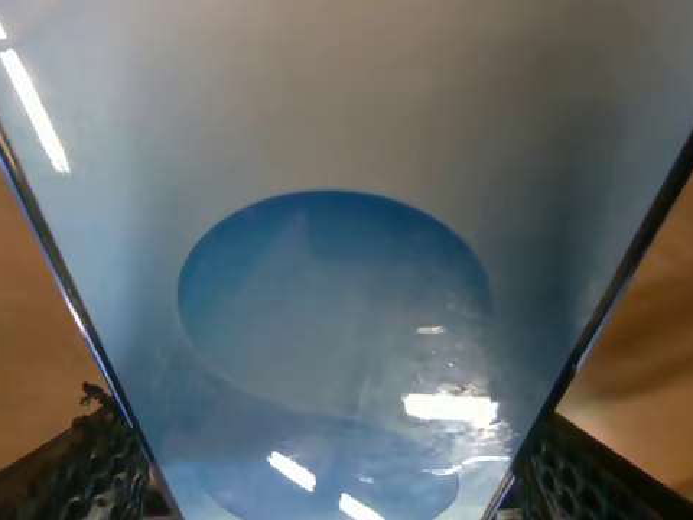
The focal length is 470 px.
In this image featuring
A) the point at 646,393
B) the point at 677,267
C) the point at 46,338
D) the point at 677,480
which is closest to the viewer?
the point at 46,338

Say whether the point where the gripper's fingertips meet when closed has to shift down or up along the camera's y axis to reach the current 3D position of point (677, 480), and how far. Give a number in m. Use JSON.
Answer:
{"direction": "down", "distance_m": 0.314}

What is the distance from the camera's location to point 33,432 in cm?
25.8

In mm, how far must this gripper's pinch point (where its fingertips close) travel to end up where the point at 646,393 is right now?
402

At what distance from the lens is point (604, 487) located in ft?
0.241

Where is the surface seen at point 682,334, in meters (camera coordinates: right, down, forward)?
(0.228, 0.051, 0.318)

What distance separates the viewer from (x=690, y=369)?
0.373m

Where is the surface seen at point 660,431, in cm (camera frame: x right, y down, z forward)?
(33.4, 18.2, 49.7)

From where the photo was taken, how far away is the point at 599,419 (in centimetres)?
42.8

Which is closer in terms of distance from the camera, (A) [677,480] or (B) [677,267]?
(B) [677,267]

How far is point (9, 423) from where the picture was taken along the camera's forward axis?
246 mm

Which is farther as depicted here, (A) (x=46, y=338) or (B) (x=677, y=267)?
(B) (x=677, y=267)

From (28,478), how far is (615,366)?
370 millimetres

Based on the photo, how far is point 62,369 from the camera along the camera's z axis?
21.8 centimetres

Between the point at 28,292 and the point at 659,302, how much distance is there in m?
0.324

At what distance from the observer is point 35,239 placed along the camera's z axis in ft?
0.521

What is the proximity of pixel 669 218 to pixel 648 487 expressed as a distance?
0.189 meters

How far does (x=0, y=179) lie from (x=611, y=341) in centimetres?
33.2

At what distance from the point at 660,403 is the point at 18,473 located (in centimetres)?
50.4

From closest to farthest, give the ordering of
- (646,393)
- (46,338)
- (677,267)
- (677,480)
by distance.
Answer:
(46,338)
(677,267)
(646,393)
(677,480)

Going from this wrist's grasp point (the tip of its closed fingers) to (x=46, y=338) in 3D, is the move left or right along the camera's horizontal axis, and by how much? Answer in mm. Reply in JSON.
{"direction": "left", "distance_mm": 127}

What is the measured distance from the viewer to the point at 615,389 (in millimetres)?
375

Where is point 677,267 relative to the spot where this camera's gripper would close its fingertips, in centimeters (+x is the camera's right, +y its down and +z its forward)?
(18.1, -3.0, 15.7)

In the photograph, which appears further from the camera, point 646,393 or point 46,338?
point 646,393

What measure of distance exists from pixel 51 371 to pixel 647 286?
0.312 meters

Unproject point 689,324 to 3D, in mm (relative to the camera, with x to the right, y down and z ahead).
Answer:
(226, 42, 309)

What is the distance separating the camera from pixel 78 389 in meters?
0.234
